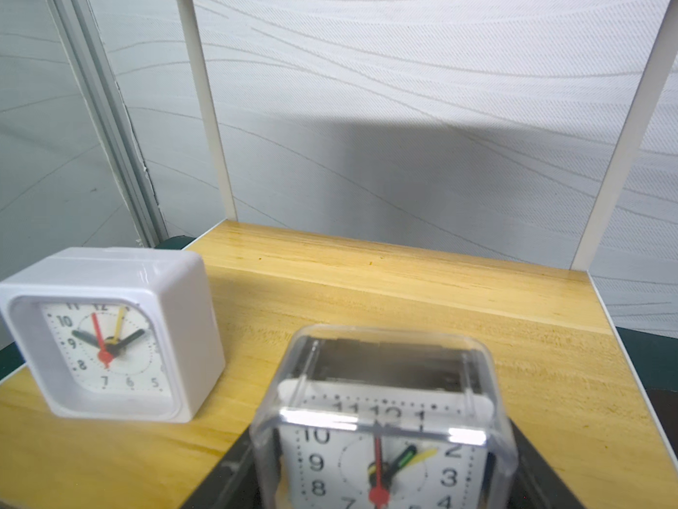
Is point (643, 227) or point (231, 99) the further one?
point (231, 99)

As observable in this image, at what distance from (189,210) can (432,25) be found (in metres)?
0.451

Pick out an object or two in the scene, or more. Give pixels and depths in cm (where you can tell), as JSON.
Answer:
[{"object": "white square clock", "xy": [110, 339], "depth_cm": 13.1}, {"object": "clear-cased square clock", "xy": [383, 467]}]

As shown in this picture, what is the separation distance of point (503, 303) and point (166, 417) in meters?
0.178

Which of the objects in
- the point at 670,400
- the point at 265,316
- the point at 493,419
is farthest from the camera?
the point at 670,400

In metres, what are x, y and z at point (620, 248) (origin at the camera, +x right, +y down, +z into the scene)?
(0.328, -0.006, 0.349)

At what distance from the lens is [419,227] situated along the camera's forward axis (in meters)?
0.433

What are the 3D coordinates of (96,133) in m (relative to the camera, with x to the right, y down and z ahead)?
(-0.350, -0.165, 0.519)

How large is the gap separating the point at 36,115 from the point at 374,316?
1.705 ft

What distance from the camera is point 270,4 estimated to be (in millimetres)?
375

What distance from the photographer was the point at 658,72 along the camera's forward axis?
15.0cm

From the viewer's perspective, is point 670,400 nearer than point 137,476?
No

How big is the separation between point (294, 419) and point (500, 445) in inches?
1.91

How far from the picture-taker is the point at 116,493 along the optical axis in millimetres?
125

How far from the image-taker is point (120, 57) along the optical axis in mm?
485

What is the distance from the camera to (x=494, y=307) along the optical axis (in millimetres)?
187

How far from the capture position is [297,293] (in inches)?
8.15

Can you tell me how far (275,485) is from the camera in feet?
0.281
